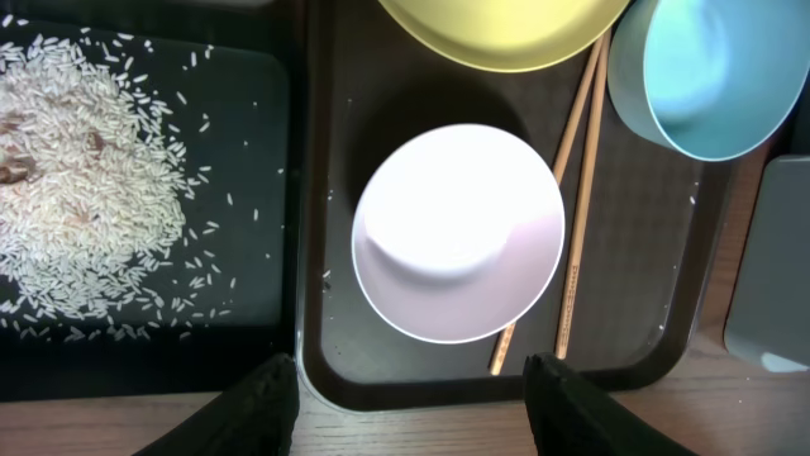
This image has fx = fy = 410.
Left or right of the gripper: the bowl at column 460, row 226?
right
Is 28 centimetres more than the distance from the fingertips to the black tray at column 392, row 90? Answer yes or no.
yes
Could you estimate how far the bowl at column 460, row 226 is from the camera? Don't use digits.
twenty-six centimetres
